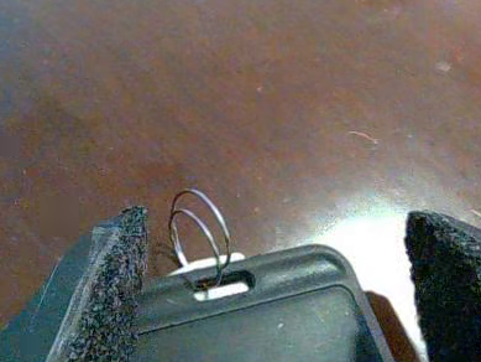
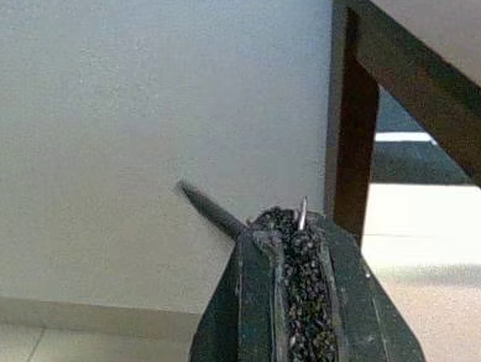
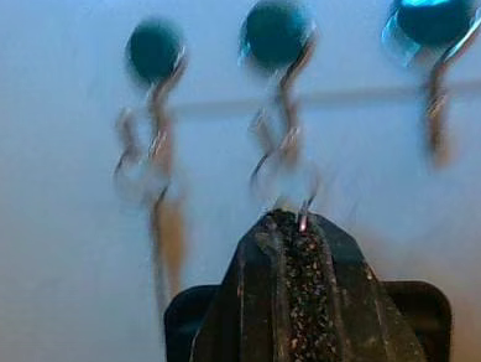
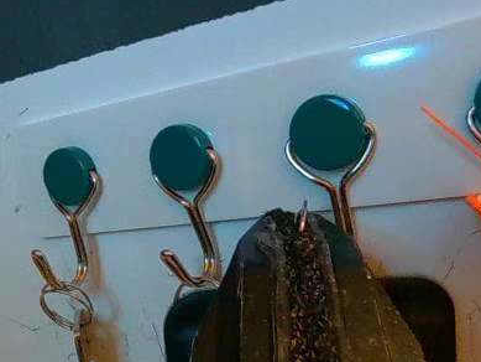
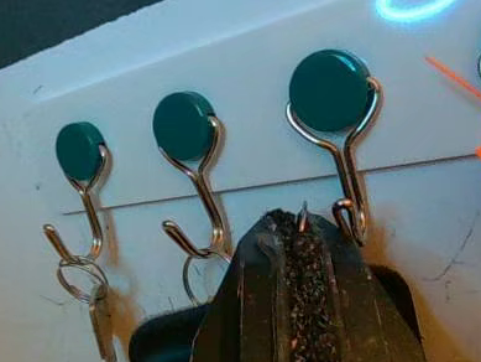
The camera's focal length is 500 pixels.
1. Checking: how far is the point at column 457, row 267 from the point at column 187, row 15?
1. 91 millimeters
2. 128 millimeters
1
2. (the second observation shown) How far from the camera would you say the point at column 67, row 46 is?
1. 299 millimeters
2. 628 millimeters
2
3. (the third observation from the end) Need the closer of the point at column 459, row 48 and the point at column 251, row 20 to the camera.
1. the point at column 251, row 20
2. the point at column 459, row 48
2
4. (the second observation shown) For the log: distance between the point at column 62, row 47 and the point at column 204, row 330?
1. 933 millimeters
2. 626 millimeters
2
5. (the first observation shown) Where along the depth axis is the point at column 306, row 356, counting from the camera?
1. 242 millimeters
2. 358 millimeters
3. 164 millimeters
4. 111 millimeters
4
